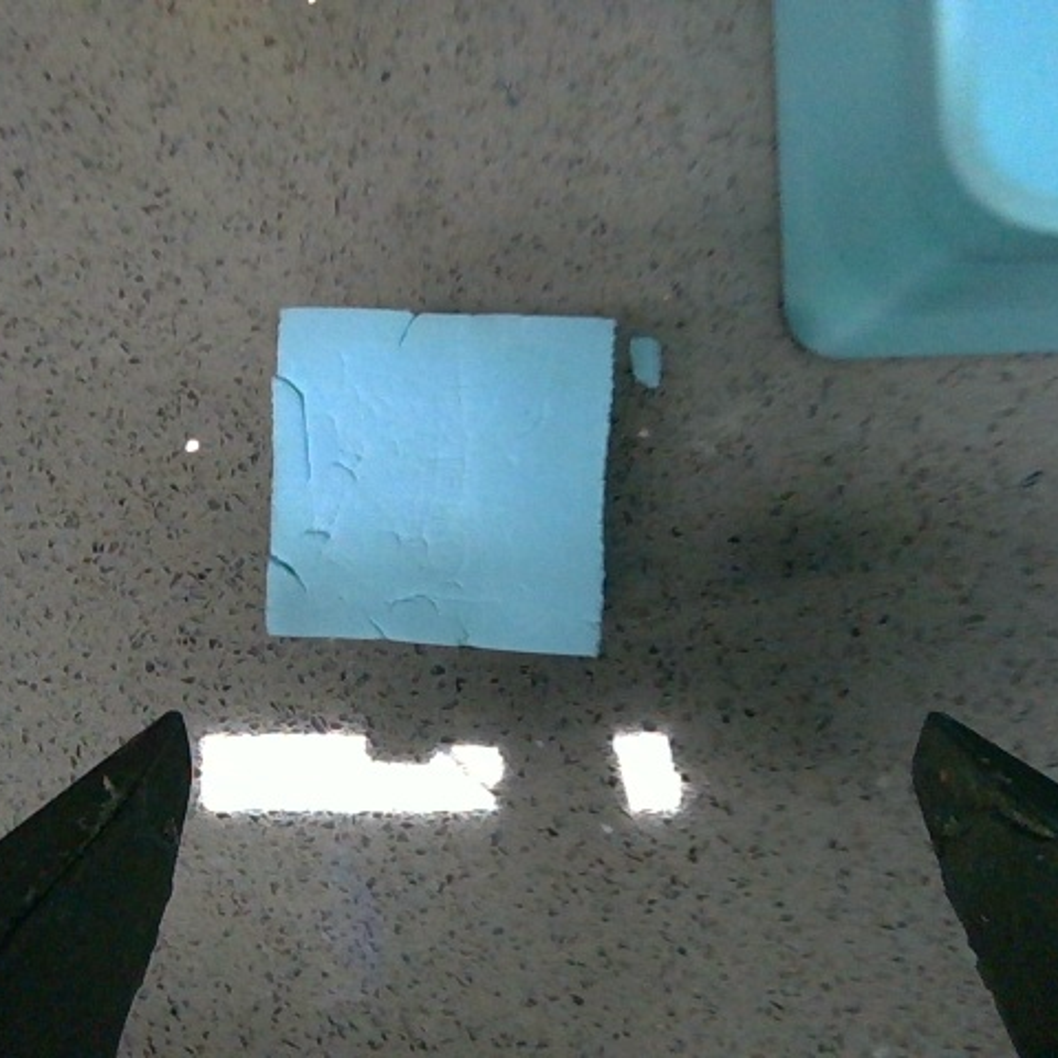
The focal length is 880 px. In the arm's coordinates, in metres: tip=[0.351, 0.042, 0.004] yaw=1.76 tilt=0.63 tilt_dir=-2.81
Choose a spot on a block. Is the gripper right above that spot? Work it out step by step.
Block: at (441, 441)
Going straight down, the gripper lands at: (543, 681)
Gap right in the picture ≈ -0.017 m
Gap up in the picture ≈ 0.045 m
Picture right, in the arm's axes = (cos(yaw), sin(yaw)) = (cos(1.76), sin(1.76)) = (-0.188, 0.982)
Picture up, in the arm's axes = (-sin(yaw), cos(yaw)) = (-0.982, -0.188)
Move = gap right × picture right + gap up × picture up = -0.017 × (-0.188, 0.982) + 0.045 × (-0.982, -0.188) = (-0.041, -0.025) m
New position = tip + move = (0.351, 0.042) + (-0.041, -0.025) = (0.310, 0.017) m
Length of the move = √((-0.041)² + (-0.025)²) = 0.048 m
Lined up (within 0.02 m)? 0.048 ≥ 0.02, so no
